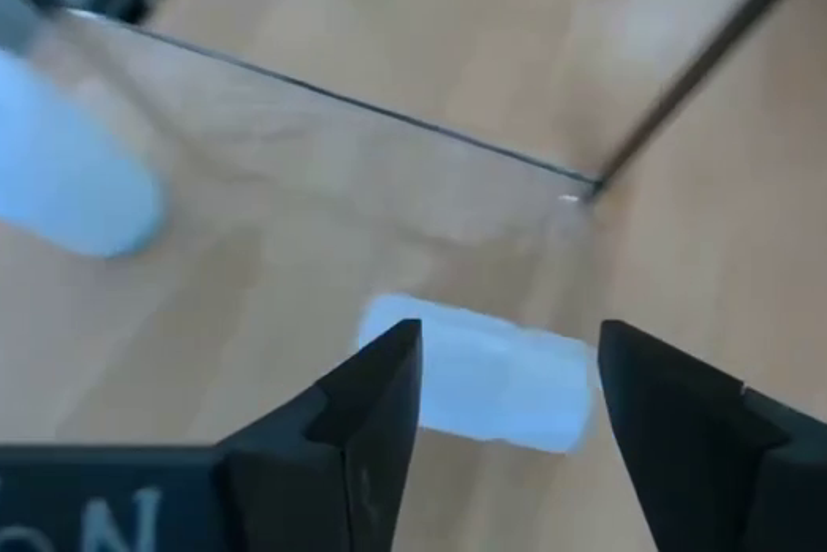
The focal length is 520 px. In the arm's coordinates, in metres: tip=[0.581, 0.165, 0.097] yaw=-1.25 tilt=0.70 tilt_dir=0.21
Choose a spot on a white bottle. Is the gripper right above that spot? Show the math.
White bottle: at (46, 173)
Going straight down, the gripper lands at: (489, 371)
Error right in the image ~ -0.107 m
Error up in the image ~ 0.041 m
Image right, in the arm's axes = (cos(yaw), sin(yaw)) = (cos(-1.25), sin(-1.25)) = (0.315, -0.949)
Image up, in the arm's axes = (-sin(yaw), cos(yaw)) = (0.949, 0.315)
Move = error right * image right + error up * image up = -0.107 * (0.315, -0.949) + 0.041 * (0.949, 0.315) = (0.005, 0.114) m
Target = tip + move = (0.581, 0.165) + (0.005, 0.114) = (0.586, 0.279) m
Distance to move = sqrt(0.005**2 + 0.114**2) = 0.114 m
Lined up (within 0.02 m)? 0.114 >= 0.02, so no
